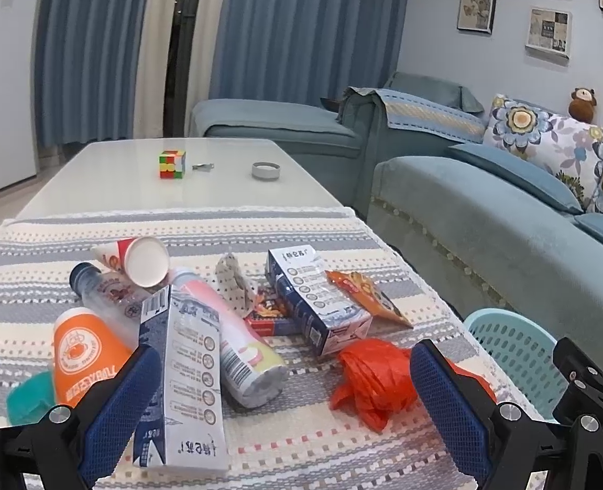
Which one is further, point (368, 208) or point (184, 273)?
point (368, 208)

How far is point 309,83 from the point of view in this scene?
223.4 centimetres

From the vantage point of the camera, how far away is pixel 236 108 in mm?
1528

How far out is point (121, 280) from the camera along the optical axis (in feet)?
0.938

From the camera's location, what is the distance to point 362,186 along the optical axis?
1.501 m

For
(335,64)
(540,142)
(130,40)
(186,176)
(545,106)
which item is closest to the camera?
(186,176)

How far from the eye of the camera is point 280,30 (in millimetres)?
1954

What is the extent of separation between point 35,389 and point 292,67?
243.4 centimetres

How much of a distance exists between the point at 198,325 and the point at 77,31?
92.10 inches

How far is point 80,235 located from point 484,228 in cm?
99.5

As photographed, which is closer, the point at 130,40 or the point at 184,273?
the point at 184,273

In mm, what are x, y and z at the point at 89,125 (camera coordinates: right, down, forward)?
(-1431, -838, 1752)

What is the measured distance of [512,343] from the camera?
530mm

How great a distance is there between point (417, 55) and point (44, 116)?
2773mm

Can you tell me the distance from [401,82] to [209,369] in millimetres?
2515

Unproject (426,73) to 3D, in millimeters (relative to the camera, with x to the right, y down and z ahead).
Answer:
(963, -1315, 2093)

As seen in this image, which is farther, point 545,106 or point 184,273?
point 545,106

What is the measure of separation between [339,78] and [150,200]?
7.136 feet

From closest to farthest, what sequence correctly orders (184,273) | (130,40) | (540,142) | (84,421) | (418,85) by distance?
(84,421) → (184,273) → (540,142) → (130,40) → (418,85)

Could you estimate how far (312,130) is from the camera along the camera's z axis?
1348 mm

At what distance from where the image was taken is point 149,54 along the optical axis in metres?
1.709

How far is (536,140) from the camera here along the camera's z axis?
110.4 centimetres

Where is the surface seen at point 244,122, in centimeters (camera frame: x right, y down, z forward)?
(-22.8, -49.9, 123.6)
